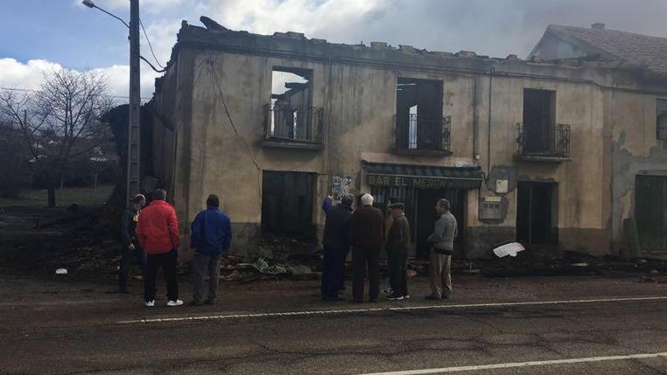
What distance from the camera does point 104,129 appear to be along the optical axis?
4029cm

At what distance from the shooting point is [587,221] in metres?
18.0

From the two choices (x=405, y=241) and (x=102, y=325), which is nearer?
(x=102, y=325)

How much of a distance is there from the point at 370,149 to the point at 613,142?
7.84 m

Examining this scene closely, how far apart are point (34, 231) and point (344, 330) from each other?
2122 cm

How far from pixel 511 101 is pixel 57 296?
42.7 ft

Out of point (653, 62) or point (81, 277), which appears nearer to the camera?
point (81, 277)

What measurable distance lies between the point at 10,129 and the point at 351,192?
34.7m

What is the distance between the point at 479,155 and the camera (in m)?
17.1

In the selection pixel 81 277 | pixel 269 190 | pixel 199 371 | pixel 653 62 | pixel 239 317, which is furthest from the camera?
pixel 653 62

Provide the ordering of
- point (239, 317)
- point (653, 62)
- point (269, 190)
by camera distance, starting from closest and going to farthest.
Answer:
point (239, 317), point (269, 190), point (653, 62)

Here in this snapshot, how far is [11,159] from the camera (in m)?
40.9

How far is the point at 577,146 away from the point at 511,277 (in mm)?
5913

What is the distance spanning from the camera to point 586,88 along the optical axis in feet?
59.0

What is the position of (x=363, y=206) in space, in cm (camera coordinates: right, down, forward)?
(49, 32, 976)

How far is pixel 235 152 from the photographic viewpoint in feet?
49.2

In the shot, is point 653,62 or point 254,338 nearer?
point 254,338

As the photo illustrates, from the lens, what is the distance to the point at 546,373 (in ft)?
17.9

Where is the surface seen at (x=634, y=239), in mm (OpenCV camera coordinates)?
(9012, 1575, 17983)

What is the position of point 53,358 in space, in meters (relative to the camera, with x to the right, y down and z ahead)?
(-2.73, 1.67, 5.73)

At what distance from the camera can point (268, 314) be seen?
8.38 metres

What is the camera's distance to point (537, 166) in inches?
693

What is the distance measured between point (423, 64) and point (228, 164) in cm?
603
